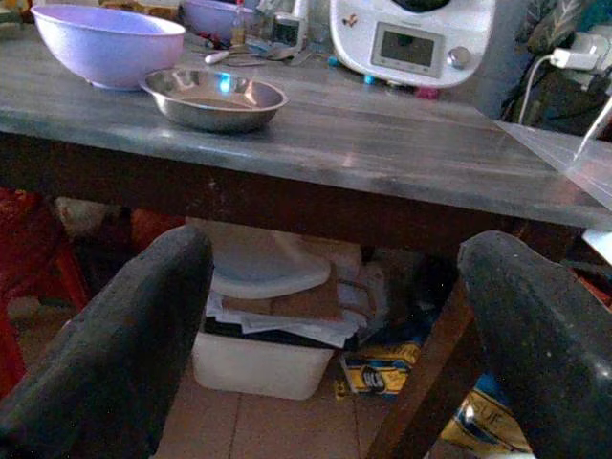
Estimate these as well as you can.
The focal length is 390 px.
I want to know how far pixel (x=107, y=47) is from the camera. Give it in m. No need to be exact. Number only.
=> 0.35
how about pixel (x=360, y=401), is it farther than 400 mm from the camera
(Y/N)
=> Y.
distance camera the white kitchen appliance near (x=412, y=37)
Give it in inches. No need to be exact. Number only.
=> 27
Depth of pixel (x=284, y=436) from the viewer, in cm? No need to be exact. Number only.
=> 80
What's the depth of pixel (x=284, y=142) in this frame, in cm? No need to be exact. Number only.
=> 37
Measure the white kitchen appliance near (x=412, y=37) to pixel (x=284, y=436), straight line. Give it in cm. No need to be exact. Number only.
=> 81
